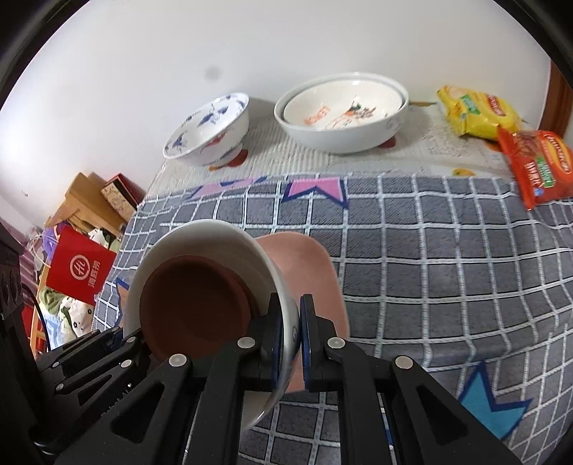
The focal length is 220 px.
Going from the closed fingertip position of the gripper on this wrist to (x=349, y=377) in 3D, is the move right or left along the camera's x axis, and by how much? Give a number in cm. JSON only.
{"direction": "right", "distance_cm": 1.7}

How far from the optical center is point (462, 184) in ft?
0.651

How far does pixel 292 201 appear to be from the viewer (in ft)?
0.876

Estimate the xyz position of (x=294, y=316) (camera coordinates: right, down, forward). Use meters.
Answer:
(0.002, 0.032, 0.093)

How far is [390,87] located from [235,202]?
294 millimetres

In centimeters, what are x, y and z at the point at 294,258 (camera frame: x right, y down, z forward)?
(0.3, 1.3, 19.3)

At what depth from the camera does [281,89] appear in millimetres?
350

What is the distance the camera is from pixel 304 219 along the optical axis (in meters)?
0.256

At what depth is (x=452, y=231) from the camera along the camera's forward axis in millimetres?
188

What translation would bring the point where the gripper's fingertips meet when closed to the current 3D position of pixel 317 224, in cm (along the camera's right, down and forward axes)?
(2.9, -5.9, 12.0)

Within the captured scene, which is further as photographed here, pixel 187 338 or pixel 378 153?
pixel 378 153

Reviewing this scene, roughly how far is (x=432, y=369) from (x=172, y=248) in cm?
22.5

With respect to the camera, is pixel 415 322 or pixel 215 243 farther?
pixel 415 322

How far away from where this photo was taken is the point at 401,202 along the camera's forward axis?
0.222 meters

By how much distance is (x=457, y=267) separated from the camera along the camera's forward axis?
0.566 feet

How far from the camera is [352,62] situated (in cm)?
27.8

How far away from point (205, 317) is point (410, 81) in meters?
0.465

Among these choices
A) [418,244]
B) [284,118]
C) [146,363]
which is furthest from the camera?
[284,118]

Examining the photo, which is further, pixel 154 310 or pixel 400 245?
pixel 400 245

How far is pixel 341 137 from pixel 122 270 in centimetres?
41.9

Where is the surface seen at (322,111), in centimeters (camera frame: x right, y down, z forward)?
(5.4, -22.9, 32.9)

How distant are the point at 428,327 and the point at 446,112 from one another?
33.5 centimetres

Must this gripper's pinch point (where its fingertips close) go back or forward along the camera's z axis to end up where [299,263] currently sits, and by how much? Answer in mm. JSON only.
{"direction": "forward", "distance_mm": 60}

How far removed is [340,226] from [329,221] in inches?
0.59

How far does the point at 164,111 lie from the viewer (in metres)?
0.392

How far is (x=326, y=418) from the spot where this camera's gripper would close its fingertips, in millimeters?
126

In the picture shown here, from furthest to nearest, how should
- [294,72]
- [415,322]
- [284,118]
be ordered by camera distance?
[294,72] > [284,118] > [415,322]
